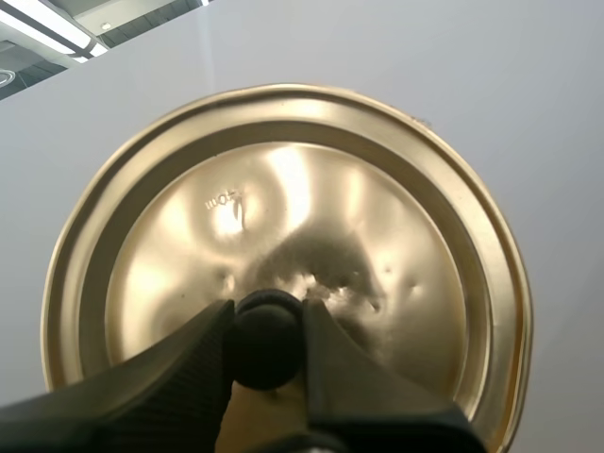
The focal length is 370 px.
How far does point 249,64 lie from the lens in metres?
0.44

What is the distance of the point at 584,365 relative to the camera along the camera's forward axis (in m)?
0.46

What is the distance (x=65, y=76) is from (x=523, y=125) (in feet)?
1.75

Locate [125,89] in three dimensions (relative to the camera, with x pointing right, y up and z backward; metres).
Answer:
(-0.220, 0.164, -0.438)

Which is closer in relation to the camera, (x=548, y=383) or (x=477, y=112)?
(x=477, y=112)

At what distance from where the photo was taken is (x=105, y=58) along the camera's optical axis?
44.4 cm

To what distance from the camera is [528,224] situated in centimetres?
40.7

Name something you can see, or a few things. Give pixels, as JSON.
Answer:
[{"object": "lid", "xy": [283, 209]}]

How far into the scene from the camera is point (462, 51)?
0.40 metres

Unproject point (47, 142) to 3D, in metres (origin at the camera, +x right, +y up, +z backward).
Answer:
(-0.312, 0.099, -0.434)

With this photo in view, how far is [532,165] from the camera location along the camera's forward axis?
397 mm

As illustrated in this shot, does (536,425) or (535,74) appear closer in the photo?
(535,74)

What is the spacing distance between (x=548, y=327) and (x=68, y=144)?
61.8cm

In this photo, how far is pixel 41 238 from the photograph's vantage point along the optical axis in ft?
1.38

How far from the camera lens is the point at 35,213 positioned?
1.389 feet

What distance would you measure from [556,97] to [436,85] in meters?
0.13

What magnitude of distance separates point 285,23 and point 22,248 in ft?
1.33
